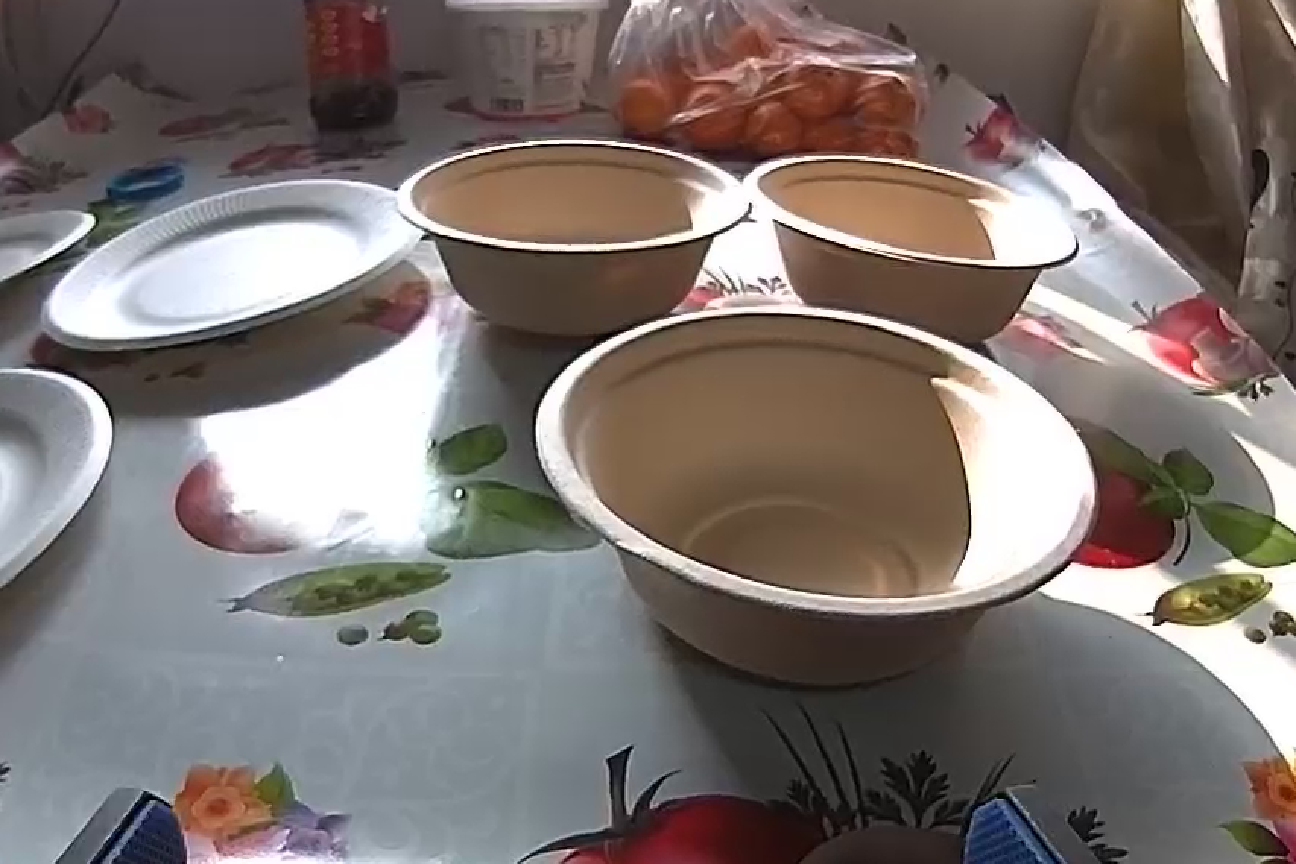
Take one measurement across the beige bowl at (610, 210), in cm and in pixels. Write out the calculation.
True span ≈ 9.2 cm
Edge pixels: (435, 238), (713, 238)
Span in the image = 713 − 435 = 278 px
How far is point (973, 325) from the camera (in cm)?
31.3
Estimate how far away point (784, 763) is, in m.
0.193
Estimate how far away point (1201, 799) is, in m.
0.173
